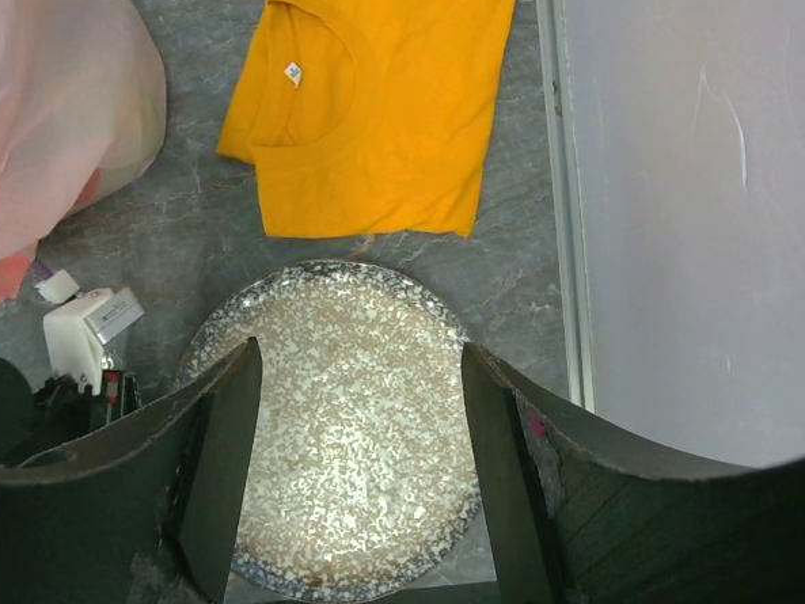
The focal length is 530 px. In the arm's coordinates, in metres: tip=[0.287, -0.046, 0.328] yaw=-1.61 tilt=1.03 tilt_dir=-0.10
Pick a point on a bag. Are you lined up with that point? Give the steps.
Bag: at (52, 75)
Where the gripper would land if lowered straight down: (328, 361)
Offset right in the image: about -0.169 m
Offset up in the image: about 0.170 m
Image right, in the arm's axes = (cos(yaw), sin(yaw)) = (cos(-1.61), sin(-1.61)) = (-0.039, -0.999)
Image up, in the arm's axes = (-sin(yaw), cos(yaw)) = (0.999, -0.039)
Move = offset right * image right + offset up * image up = -0.169 * (-0.039, -0.999) + 0.170 * (0.999, -0.039) = (0.176, 0.162) m
New position = tip + move = (0.287, -0.046) + (0.176, 0.162) = (0.463, 0.116) m
Length of the move = sqrt(0.176^2 + 0.162^2) = 0.239 m
Lined up (within 0.02 m)? 0.239 >= 0.02, so no
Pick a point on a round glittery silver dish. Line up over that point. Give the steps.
Round glittery silver dish: at (363, 492)
Where the gripper would land if lowered straight down: (328, 361)
Offset right in the image: about 0.029 m
Offset up in the image: about -0.110 m
Image right, in the arm's axes = (cos(yaw), sin(yaw)) = (cos(-1.61), sin(-1.61)) = (-0.039, -0.999)
Image up, in the arm's axes = (-sin(yaw), cos(yaw)) = (0.999, -0.039)
Move = offset right * image right + offset up * image up = 0.029 * (-0.039, -0.999) + (-0.110) * (0.999, -0.039) = (-0.111, -0.025) m
New position = tip + move = (0.287, -0.046) + (-0.111, -0.025) = (0.176, -0.071) m
Length of the move = sqrt((-0.111)^2 + (-0.025)^2) = 0.114 m
Lined up to begin with (within 0.02 m)? 0.114 >= 0.02, so no
